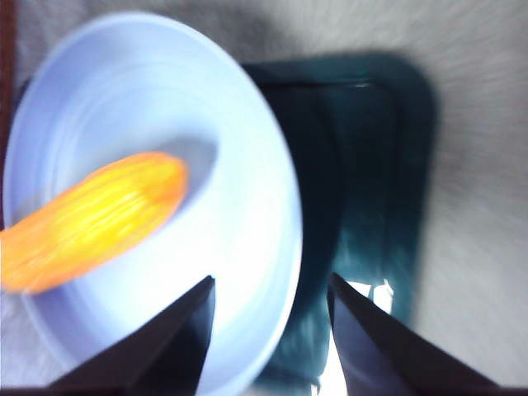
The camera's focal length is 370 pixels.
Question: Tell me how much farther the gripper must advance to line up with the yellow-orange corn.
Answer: 58 mm

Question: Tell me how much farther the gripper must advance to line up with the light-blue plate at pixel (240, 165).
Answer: 73 mm

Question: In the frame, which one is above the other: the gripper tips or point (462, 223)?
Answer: point (462, 223)

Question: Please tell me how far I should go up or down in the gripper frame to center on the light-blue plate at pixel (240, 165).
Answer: up by 20 mm

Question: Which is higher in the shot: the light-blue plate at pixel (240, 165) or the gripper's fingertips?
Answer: the light-blue plate at pixel (240, 165)

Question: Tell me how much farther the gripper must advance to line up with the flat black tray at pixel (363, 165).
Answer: 53 mm

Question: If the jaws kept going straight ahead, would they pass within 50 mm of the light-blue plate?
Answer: yes

